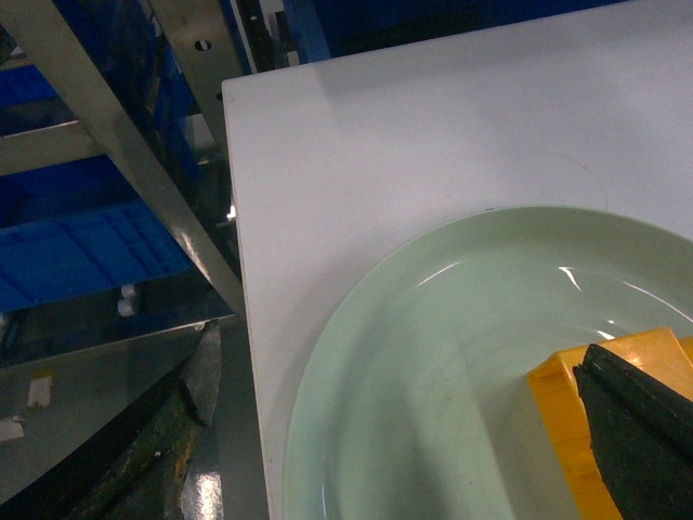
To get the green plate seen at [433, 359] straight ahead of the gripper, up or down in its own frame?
down

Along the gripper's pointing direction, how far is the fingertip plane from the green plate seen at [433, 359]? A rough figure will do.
5 cm

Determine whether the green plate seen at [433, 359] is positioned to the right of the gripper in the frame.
yep

